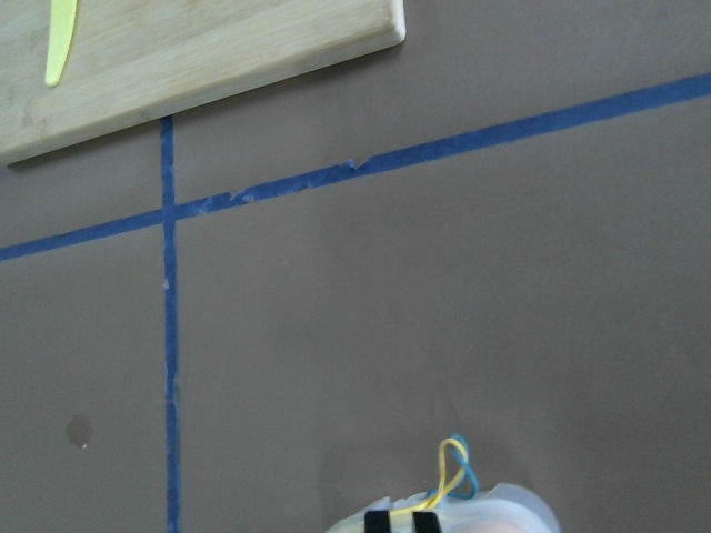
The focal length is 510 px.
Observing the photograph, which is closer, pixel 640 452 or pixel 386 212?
pixel 640 452

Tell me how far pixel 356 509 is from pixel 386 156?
7.24 inches

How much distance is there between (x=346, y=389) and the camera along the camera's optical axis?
0.886 ft

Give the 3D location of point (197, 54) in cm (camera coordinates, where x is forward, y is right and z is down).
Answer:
(31.5, -9.8, -12.9)

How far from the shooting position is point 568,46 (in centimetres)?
24.8

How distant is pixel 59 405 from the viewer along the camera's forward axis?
346mm

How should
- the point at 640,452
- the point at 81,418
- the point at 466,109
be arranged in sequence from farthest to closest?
the point at 81,418 → the point at 466,109 → the point at 640,452

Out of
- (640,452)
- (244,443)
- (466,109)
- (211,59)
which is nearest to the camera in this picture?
(640,452)

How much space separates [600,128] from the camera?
23.8 cm

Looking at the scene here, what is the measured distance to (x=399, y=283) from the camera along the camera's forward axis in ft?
0.872

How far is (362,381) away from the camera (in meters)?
0.267

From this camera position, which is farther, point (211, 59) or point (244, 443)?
point (211, 59)

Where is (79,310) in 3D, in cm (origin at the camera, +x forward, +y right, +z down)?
(35.0, -18.9, 3.1)

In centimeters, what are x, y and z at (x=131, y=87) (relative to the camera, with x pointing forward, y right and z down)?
(33.3, -14.6, -11.5)

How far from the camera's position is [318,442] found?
272mm

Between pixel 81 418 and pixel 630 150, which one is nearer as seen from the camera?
pixel 630 150

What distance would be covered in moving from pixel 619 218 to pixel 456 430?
4.86 inches

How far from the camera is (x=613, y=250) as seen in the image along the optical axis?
230 mm

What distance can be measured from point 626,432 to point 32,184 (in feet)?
1.365

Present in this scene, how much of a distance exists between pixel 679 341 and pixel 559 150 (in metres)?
0.099

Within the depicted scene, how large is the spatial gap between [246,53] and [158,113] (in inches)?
2.97

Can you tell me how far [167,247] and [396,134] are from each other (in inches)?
6.35

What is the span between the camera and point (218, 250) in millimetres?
312
